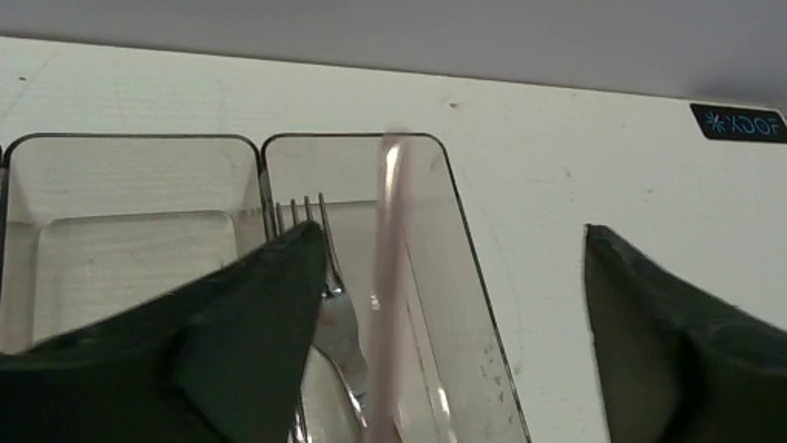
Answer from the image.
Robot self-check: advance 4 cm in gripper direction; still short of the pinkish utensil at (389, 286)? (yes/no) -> yes
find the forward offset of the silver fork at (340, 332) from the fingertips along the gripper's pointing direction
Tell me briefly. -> Roughly 3 cm ahead of the tips.
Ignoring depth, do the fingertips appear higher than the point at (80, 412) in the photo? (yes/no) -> Yes.
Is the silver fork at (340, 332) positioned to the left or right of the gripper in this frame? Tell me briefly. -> Left, I think.
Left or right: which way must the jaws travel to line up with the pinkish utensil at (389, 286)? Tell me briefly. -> The pinkish utensil at (389, 286)? left.
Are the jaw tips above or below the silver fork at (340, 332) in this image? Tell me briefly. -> In the image, the jaw tips are above the silver fork at (340, 332).
